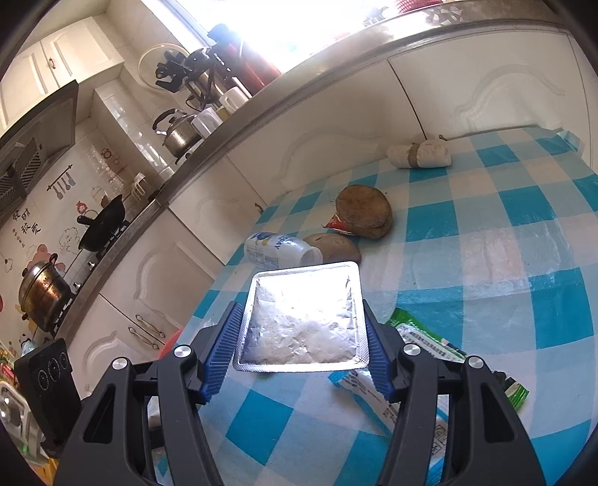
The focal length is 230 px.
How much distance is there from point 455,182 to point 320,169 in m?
0.279

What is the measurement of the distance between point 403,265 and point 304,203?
0.855 ft

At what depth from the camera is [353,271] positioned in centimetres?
11.9

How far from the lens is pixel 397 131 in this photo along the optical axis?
33.0 cm

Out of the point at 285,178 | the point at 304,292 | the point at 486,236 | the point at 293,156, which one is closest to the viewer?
the point at 304,292

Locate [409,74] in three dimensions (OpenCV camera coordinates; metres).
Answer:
(0.167, -0.264, 0.248)

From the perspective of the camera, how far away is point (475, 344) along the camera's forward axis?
0.350 ft

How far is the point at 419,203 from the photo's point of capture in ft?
0.780

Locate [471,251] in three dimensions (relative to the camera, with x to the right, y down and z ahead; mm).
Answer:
(144, 3, 155)

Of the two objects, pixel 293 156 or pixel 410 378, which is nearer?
pixel 410 378

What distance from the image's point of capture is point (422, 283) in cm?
16.7

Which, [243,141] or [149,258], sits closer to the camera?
[243,141]

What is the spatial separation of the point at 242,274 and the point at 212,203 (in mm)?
386

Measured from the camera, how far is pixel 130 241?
0.625m

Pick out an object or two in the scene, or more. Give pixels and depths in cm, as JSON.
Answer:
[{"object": "silver foil packet", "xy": [302, 323], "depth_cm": 10.7}]

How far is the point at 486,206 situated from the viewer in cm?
17.2

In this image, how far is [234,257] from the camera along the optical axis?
42.4 cm

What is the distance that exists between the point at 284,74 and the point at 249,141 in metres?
0.180
